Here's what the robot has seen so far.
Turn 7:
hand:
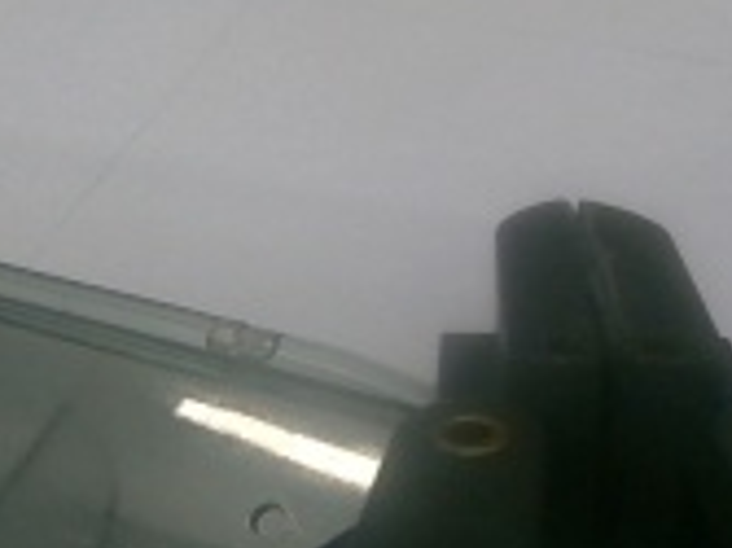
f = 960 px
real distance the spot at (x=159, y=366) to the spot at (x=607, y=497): 10.5 centimeters
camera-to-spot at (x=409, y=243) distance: 17.5 centimeters
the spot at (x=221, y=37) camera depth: 22.7 centimeters
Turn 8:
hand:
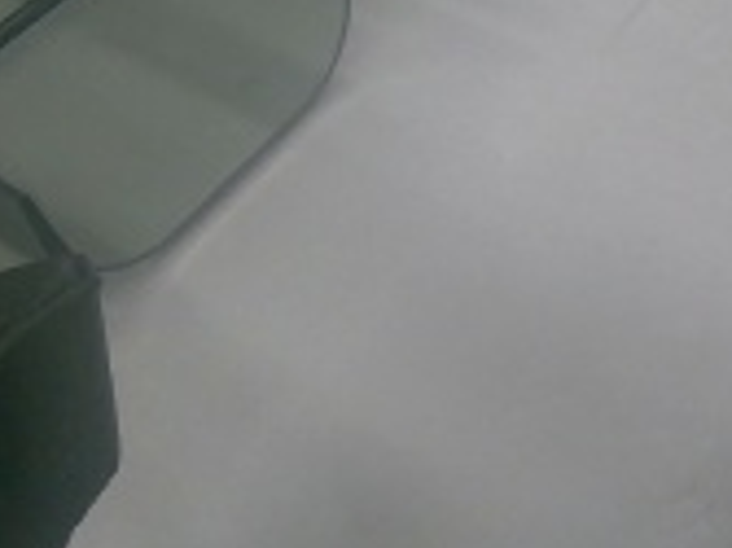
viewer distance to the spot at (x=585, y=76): 15.1 centimeters
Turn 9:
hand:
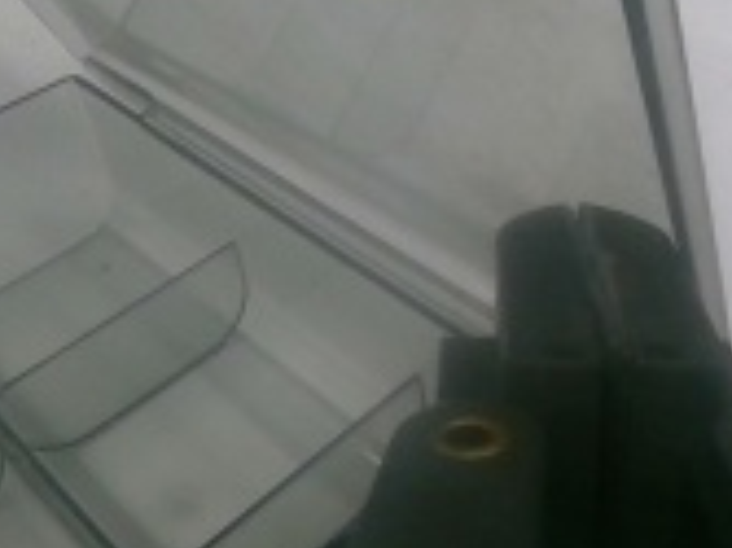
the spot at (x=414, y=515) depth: 6.4 centimeters
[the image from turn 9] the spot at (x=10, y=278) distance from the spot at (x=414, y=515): 21.2 centimeters
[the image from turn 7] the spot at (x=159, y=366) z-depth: 16.8 centimeters
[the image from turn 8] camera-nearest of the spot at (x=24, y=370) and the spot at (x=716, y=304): the spot at (x=24, y=370)
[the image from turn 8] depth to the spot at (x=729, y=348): 11.9 centimeters
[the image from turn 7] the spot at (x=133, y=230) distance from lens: 19.1 centimeters
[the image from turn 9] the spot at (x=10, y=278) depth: 25.5 centimeters
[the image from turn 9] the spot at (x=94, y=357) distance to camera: 23.0 centimeters
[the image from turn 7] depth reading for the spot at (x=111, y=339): 17.4 centimeters
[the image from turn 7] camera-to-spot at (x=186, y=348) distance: 16.9 centimeters
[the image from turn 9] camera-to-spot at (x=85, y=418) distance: 21.6 centimeters
